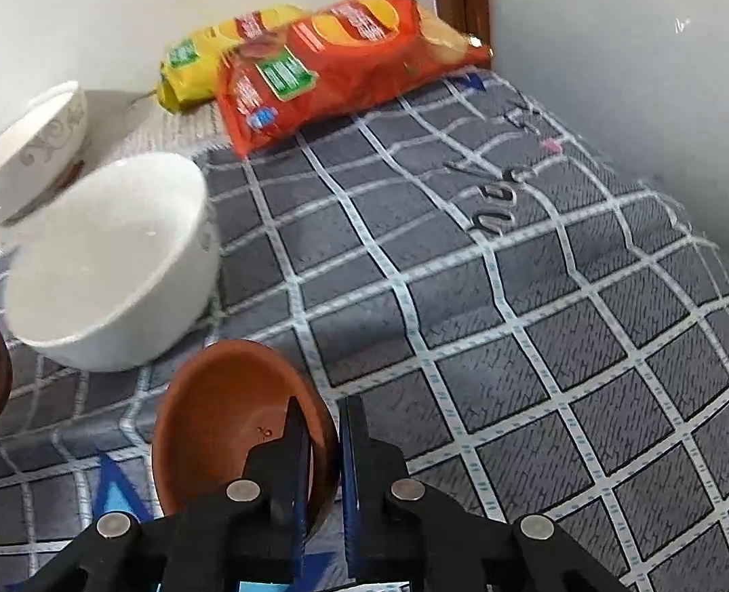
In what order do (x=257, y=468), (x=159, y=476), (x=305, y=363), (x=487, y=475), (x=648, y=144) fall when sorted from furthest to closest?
(x=648, y=144)
(x=305, y=363)
(x=487, y=475)
(x=159, y=476)
(x=257, y=468)

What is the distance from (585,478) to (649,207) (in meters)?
0.155

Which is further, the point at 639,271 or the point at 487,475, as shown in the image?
the point at 639,271

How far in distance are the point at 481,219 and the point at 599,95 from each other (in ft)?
0.936

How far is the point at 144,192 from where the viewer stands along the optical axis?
0.660 feet

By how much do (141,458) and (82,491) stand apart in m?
0.039

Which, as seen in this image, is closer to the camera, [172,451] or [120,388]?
[172,451]

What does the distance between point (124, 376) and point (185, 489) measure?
10.7 cm

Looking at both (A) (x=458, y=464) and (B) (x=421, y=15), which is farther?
(B) (x=421, y=15)

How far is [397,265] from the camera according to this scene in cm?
18.1

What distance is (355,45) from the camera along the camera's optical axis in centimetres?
25.2

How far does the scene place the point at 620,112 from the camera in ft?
1.051

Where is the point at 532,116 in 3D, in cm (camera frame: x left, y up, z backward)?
(-12.3, 12.8, -26.5)

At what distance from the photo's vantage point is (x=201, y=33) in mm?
333

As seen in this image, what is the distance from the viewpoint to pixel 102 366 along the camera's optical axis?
0.157 m

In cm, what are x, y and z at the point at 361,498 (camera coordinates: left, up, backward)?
(0.0, -3.9, -7.3)

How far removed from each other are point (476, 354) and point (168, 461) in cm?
12.2

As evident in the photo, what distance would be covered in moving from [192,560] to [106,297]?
0.188 metres

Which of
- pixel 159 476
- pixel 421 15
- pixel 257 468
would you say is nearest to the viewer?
pixel 257 468

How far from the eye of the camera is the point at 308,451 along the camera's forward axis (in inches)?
3.56

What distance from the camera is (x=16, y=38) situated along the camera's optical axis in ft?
0.926

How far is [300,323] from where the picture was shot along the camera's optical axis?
17.0 cm

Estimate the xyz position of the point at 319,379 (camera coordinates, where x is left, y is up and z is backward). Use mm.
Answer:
(18, -34, -168)
